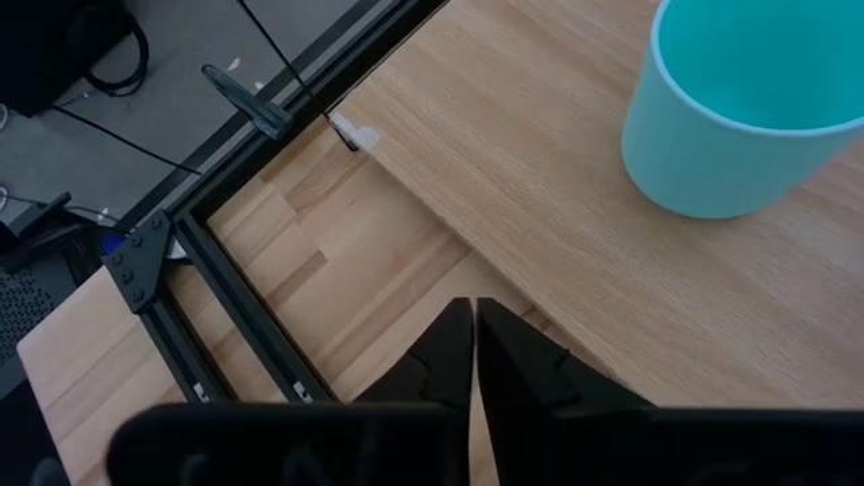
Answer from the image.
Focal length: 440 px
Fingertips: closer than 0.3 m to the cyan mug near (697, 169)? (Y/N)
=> Y
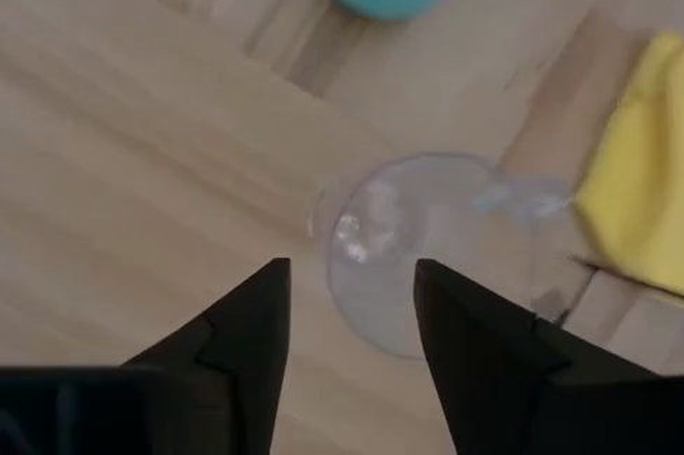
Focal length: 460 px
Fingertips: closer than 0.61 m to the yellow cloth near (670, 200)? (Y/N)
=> Y
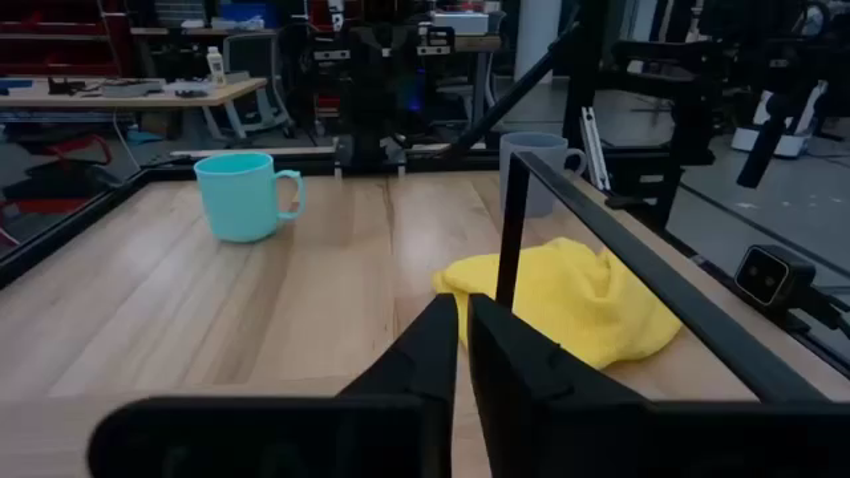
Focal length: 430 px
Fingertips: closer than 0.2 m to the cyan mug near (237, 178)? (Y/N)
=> N
